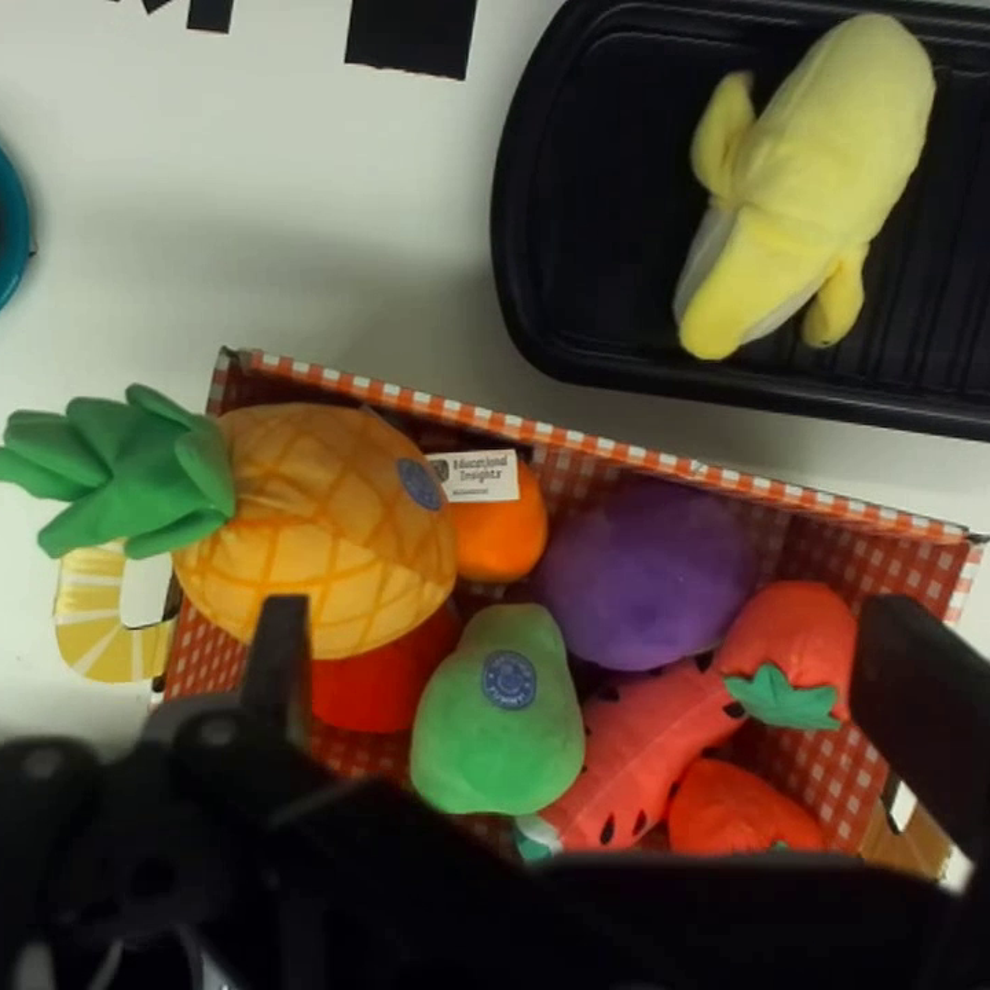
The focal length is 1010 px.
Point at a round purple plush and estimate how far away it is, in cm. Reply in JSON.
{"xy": [646, 571], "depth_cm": 37.8}
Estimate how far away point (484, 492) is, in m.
0.390
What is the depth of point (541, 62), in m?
0.383
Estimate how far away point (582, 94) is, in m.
0.406
